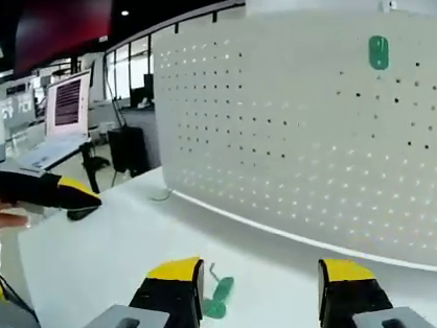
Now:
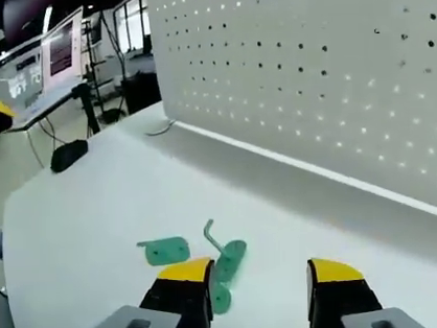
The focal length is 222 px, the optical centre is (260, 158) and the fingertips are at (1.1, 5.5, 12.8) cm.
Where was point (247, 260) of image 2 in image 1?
[235, 289]
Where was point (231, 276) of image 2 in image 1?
[225, 296]
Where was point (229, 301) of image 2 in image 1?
[223, 312]
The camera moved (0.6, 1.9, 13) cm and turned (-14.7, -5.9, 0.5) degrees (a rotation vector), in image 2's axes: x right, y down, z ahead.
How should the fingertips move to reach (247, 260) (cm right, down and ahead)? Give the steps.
In image 1: (235, 289)
Lens distortion: too large to triangulate
Depth ≈ 17.9 cm
Right of the camera ≈ -1.2 cm
Down from the camera ≈ 9.0 cm
From the fingertips = (right, down, depth) - fingertips = (-1.2, 9.0, 17.9) - (1.1, 5.5, 12.8) = (-2.3, 3.5, 5.1) cm
Would closing now pinch that exact spot? no
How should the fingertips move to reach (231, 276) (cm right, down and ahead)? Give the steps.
In image 1: (225, 296)
Lens distortion: too large to triangulate
Depth ≈ 15.8 cm
Right of the camera ≈ -2.3 cm
Down from the camera ≈ 9.4 cm
From the fingertips = (right, down, depth) - fingertips = (-2.3, 9.4, 15.8) - (1.1, 5.5, 12.8) = (-3.4, 3.9, 3.0) cm
Would closing now pinch that exact spot? no
